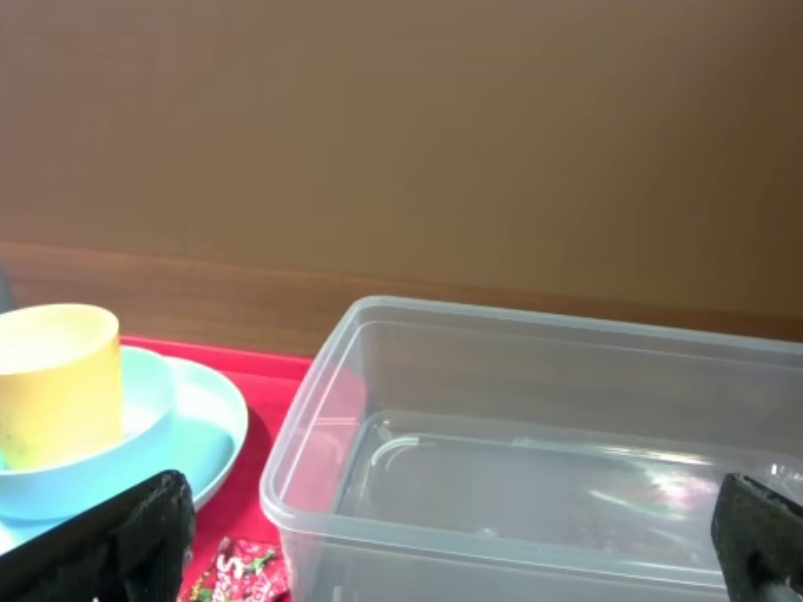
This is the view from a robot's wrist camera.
In the camera image, which side of the hand is the small red printed snack wrapper at column 245, row 577 on: right or left?
Answer:
left
In the camera frame, which vertical direction should the end effector take to move away from the small red printed snack wrapper at column 245, row 577: up or down?
Answer:
up
In the direction the gripper is pointing, would moving 2 in leave the fingertips short of the small red printed snack wrapper at column 245, row 577? (yes/no)
Answer:
yes
